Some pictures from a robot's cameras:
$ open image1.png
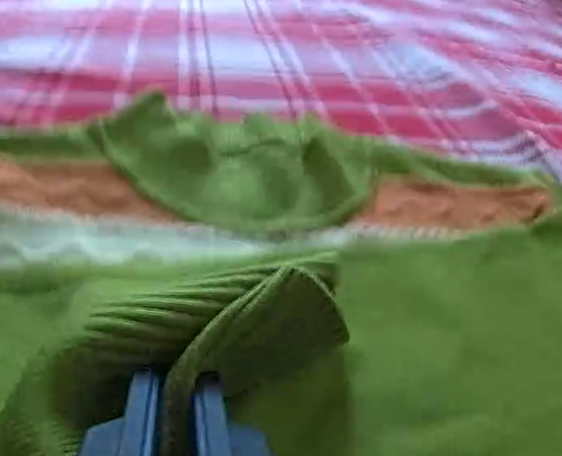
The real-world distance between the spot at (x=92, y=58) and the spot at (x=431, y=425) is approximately three hundred twenty-nine millimetres.
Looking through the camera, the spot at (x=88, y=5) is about four hundred sixty-one millimetres away.
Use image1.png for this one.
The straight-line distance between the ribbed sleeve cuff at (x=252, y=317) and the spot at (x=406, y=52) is three hundred eighty-eight millimetres.
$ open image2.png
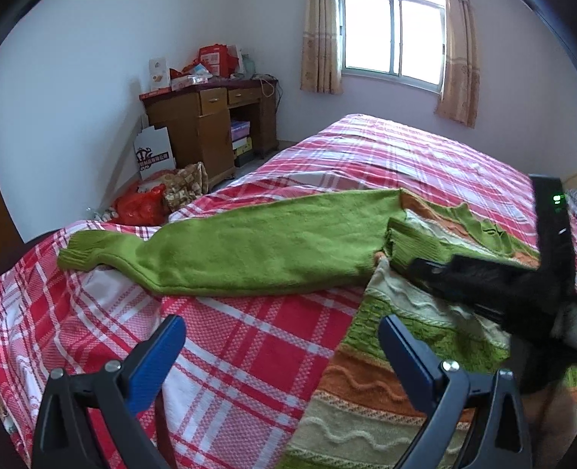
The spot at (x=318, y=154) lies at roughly four hundred ninety-seven millimetres from the camera.
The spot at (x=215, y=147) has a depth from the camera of one thousand five hundred twenty-four millimetres.
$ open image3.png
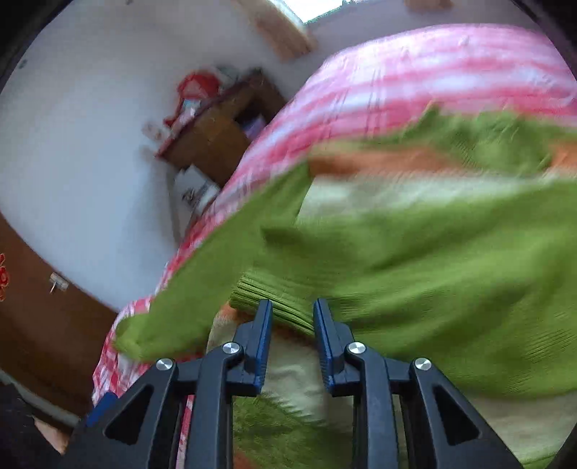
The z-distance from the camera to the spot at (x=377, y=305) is one hundred ten millimetres.
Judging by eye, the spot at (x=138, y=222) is one thousand four hundred thirty-six millimetres from the camera.
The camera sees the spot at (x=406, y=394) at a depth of sixty-four millimetres.
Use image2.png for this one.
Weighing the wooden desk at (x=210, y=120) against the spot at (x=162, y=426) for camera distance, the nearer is the spot at (x=162, y=426).
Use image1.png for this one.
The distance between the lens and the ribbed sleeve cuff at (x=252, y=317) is one hundred fifteen millimetres.
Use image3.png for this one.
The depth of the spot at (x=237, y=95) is one thousand four hundred ninety-eight millimetres.
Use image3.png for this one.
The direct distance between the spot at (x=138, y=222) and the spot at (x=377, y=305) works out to one thousand eight hundred twenty-nine millimetres.
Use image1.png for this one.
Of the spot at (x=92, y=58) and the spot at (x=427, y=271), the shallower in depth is the spot at (x=427, y=271).
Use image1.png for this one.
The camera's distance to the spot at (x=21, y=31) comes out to three hundred seventy-six millimetres.
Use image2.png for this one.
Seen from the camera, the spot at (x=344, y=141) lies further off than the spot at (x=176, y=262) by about four hundred seven millimetres.
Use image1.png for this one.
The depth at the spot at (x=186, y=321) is one hundred ten millimetres.
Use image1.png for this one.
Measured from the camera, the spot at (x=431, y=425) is one hundred forty-two millimetres away.
